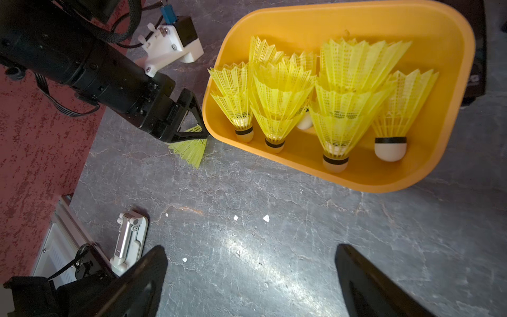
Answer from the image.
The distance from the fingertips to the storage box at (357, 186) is 10.8 cm.
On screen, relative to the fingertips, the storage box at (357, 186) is higher.
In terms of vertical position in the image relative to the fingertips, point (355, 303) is further down.
